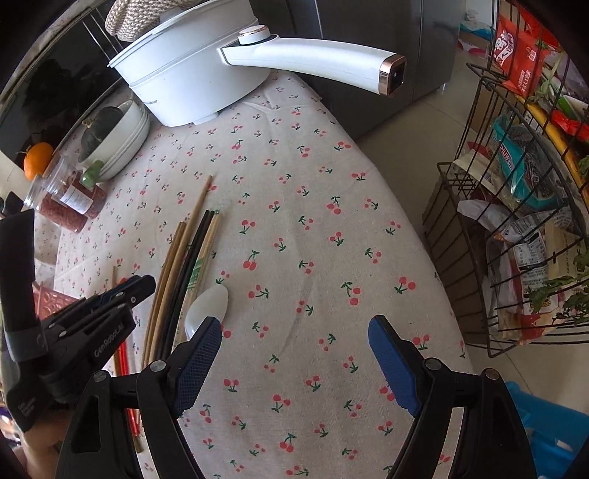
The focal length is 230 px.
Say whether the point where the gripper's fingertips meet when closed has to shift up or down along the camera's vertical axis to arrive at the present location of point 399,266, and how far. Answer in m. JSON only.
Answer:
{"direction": "up", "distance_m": 0.031}

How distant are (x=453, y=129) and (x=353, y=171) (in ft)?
2.347

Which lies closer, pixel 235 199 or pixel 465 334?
pixel 235 199

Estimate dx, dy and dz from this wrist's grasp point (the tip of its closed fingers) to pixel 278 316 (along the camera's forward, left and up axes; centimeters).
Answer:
(4.1, 1.5, -0.8)

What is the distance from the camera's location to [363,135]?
0.573 metres

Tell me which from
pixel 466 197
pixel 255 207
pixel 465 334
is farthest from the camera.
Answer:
pixel 465 334

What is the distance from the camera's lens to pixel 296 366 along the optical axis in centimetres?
15.4

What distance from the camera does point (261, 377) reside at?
0.512ft

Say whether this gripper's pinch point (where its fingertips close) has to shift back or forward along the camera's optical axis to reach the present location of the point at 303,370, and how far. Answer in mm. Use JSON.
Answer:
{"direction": "forward", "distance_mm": 23}

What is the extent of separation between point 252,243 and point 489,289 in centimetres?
29.8

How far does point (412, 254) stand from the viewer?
16.2cm

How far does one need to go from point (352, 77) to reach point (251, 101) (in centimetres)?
19.7

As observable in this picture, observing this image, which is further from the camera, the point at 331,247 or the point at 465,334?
the point at 465,334

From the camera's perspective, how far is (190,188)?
0.774 feet

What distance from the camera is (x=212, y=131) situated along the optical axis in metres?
0.265

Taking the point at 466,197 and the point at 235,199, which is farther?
the point at 466,197

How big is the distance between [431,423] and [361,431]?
4.49 inches

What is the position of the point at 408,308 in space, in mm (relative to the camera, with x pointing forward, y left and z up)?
(149, -82, -36)

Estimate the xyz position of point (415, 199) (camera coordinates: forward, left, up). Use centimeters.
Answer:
(49.2, -29.3, 14.7)

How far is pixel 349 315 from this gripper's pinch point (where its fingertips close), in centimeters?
4.8

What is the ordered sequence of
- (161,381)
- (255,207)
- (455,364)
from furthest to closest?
1. (255,207)
2. (455,364)
3. (161,381)

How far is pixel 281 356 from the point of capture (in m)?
0.159

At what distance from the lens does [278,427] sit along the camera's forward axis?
0.139 metres

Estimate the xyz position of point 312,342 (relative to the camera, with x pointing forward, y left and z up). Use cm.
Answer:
(15.8, -1.2, -6.1)

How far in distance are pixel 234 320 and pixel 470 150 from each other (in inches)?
14.52

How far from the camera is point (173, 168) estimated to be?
257mm

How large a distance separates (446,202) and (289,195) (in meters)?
0.265
